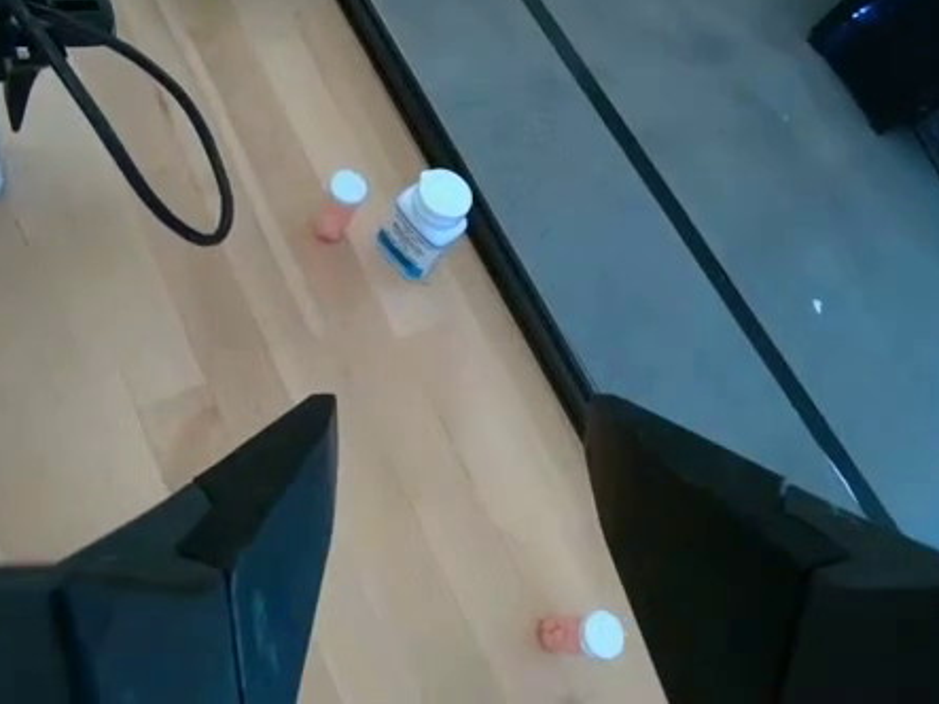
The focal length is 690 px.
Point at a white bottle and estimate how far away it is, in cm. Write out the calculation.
Position in the image: (427, 225)
Edge pixels: (399, 199), (452, 242)
Apparent size = √((452 - 399)² + (242 - 199)²) = 68 px
Actual size ≈ 4.8 cm
Depth = focal length · actual size / apparent size = 690 · 4.8 / 68 = 48.7 cm
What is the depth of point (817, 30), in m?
2.46
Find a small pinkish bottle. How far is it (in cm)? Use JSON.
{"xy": [348, 187], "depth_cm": 47.9}
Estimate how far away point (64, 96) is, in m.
0.51
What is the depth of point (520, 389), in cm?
52.9
